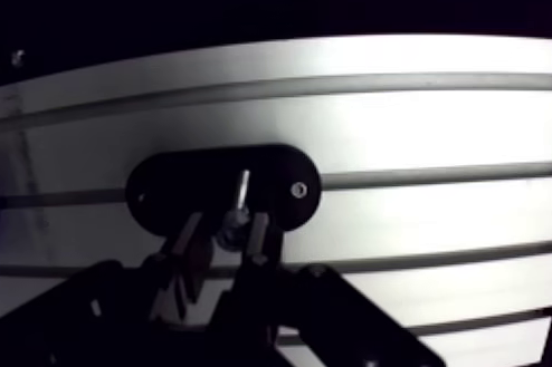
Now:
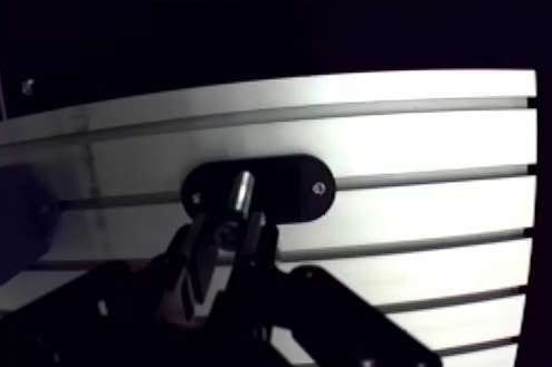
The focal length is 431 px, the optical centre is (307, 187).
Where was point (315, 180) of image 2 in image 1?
[294, 179]
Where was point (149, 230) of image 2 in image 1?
[94, 234]
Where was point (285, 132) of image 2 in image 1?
[257, 114]
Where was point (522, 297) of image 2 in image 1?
[547, 320]
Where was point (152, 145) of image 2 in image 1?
[93, 131]
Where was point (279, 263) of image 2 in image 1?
hidden
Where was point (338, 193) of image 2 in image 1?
[324, 194]
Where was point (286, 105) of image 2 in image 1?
[260, 78]
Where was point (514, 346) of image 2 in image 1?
out of view
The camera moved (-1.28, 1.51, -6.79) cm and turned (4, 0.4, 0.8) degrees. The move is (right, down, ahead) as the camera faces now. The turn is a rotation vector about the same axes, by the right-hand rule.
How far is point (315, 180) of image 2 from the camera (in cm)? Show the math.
Match in image 1: (294, 179)
Lens distortion: small
With the camera's turn undone = (294, 179) rotated by (-4, -0.4, -0.8) degrees = (291, 209)
Disparity in y = 209 - 180 = 29 px
Pixels from centre = 209 - 187 = 22 px
Depth = (focal length * move down - pixels from centre * move ahead) / disparity = (431 * 1.51 - 22 * (-6.79)) / 29 = (650.81 - (-149.38)) / 29 = 800.19 / 29 = 27.6 cm
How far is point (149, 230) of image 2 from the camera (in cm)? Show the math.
Match in image 1: (94, 234)
Lens distortion: too large to triangulate
Depth by eye ~ 29.8 cm
